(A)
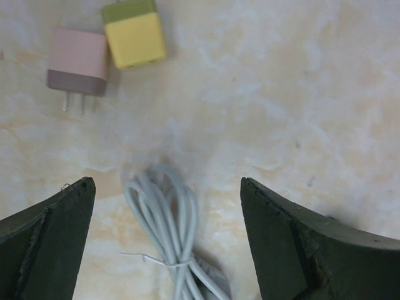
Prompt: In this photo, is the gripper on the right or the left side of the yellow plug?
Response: right

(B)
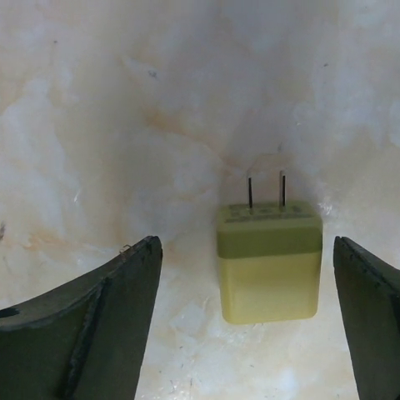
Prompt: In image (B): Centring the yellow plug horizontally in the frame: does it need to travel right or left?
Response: left

